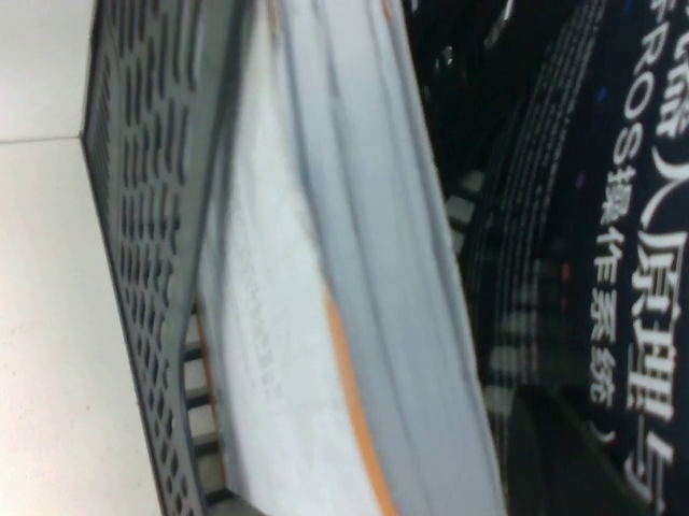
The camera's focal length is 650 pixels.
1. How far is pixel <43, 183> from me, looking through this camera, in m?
Estimated at 0.368 metres.
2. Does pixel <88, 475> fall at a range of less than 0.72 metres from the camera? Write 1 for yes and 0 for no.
1
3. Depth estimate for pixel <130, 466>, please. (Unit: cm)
The camera is 34.3 centimetres from pixel <130, 466>.
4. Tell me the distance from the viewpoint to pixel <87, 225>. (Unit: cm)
About 37.1 centimetres from the camera.
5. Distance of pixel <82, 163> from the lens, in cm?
That's 38.0 centimetres.
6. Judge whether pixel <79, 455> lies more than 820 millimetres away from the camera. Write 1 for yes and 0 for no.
0
